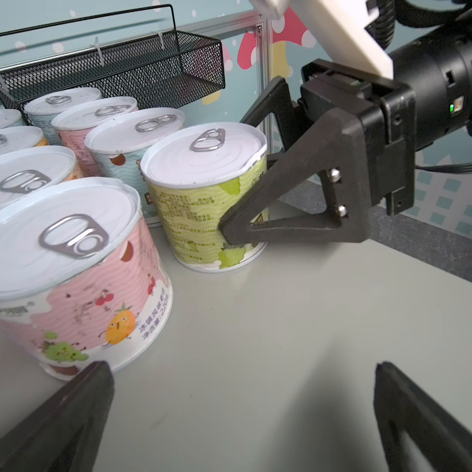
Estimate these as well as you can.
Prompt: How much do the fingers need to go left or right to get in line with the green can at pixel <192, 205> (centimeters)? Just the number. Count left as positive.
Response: 2.3

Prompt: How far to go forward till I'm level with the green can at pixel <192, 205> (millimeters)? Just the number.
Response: 67

